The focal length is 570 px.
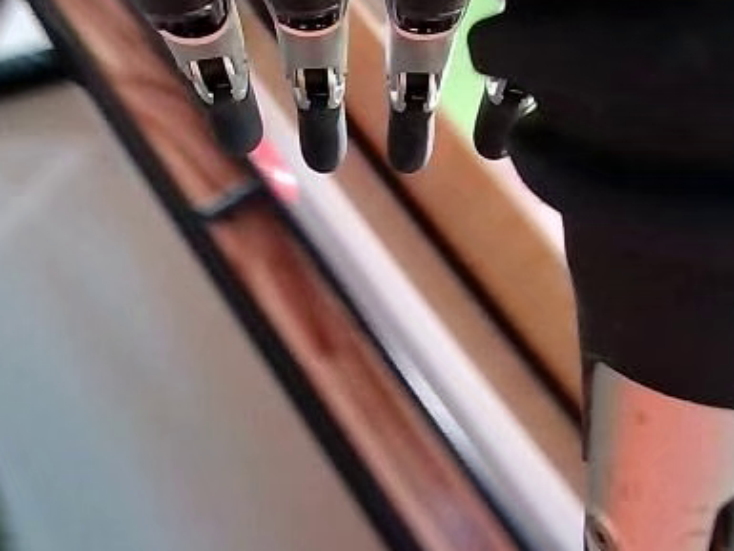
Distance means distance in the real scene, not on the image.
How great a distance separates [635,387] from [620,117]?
3.8 cm

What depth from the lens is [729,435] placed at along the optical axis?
0.241 ft

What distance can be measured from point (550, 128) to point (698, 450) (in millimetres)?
48

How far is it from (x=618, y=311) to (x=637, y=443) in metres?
0.02

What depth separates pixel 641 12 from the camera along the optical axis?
53 mm

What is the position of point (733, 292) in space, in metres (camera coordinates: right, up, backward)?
(0.040, -0.002, -0.062)

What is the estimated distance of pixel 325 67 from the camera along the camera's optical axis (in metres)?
0.17

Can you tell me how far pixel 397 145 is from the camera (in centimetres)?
19.6

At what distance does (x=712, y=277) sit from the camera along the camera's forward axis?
0.205 ft

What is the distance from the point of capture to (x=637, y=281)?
2.67 inches

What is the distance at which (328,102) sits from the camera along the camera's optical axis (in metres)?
0.19

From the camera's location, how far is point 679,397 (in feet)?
0.24

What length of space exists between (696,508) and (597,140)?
5.8 cm

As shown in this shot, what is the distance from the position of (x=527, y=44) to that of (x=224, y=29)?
0.310 feet

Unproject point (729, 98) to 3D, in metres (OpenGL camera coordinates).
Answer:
(0.032, 0.016, -0.051)

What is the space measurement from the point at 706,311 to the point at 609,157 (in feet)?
0.07

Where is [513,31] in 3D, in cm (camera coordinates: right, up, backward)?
(1.6, 2.7, -6.4)

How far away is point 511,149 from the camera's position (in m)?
0.08
